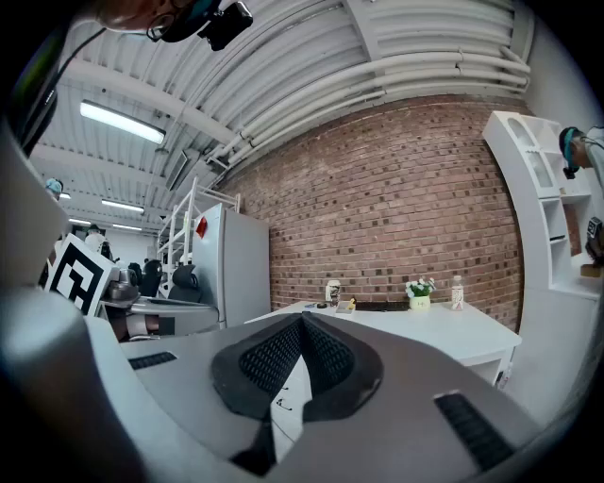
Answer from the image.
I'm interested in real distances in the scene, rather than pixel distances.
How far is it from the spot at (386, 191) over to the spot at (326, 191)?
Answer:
0.48 metres.
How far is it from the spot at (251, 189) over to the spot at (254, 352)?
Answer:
1.91 metres.
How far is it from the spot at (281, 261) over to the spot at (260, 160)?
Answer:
1.37 metres.
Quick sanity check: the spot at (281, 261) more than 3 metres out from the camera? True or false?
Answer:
False.
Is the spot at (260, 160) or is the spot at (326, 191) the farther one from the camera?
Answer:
The spot at (260, 160).
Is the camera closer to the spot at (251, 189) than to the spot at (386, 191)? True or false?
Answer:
False.
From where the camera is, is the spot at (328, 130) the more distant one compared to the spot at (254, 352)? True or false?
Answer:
True.
